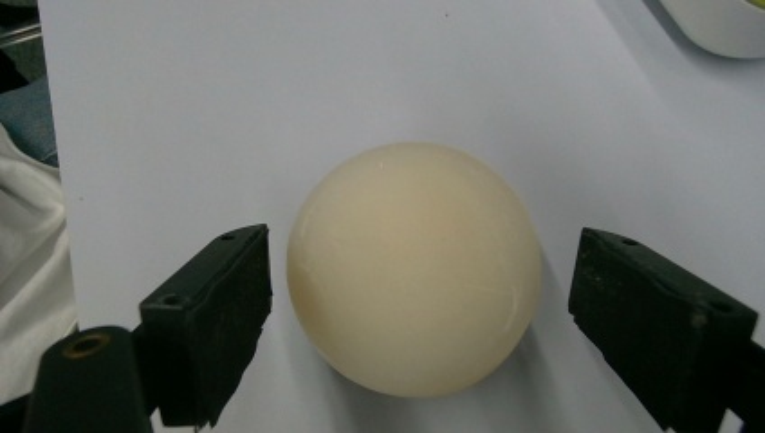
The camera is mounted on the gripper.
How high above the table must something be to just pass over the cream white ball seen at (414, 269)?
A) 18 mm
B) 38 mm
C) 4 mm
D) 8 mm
B
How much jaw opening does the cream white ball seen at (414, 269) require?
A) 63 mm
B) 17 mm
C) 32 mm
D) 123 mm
A
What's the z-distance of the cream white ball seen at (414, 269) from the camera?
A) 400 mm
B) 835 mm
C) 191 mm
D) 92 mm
D
